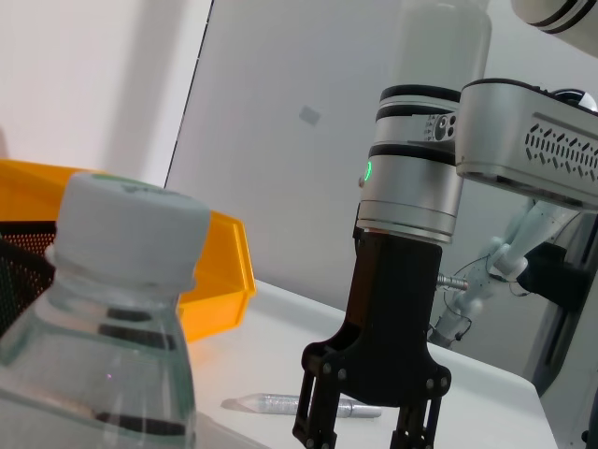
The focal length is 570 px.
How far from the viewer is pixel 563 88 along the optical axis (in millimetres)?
2078

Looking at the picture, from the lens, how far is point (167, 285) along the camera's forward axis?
12.1cm

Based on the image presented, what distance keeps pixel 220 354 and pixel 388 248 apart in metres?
0.326

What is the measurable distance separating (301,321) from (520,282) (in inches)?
57.99

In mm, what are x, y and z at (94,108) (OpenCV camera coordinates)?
(-243, -145, 703)

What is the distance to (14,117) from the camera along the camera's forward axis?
0.590 metres

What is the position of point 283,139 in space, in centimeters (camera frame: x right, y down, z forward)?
(-1.4, -13.3, 86.7)

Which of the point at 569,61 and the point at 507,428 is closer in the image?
the point at 507,428

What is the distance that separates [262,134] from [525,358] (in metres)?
1.636

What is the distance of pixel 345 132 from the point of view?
847mm

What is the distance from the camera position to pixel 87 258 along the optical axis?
4.53 inches

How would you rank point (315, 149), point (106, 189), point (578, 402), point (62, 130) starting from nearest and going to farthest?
point (106, 189) < point (62, 130) < point (315, 149) < point (578, 402)

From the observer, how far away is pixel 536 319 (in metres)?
2.075

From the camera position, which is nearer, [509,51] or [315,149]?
[315,149]

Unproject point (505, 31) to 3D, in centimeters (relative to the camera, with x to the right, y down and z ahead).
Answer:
(78.7, -72.7, 213.3)

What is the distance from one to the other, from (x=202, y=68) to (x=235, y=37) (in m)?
0.070

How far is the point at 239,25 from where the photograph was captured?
0.864m

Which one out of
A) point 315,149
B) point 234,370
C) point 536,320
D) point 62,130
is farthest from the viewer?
point 536,320

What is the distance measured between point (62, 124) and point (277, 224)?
0.347m

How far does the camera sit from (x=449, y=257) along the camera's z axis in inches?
87.58

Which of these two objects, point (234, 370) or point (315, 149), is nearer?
point (234, 370)

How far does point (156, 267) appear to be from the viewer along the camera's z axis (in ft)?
0.386

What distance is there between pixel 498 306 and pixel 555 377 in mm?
325
